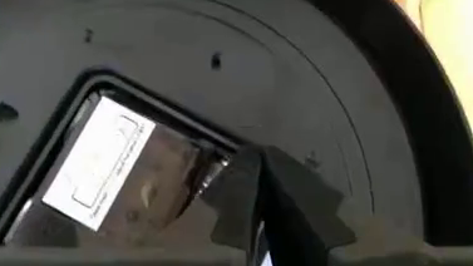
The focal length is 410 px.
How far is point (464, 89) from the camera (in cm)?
15.3
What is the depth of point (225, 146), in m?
0.132
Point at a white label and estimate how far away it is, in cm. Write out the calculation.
Position in the image: (83, 190)
Endpoints: (68, 216), (129, 109)
Size in the image = sqrt((129 - 68)^2 + (216 - 109)^2) = 123 px
True size: about 3.9 cm
Distance from the camera = focal length * true size / size in the image = 410 * 3.9 / 123 = 13.0 cm
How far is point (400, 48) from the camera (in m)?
0.147
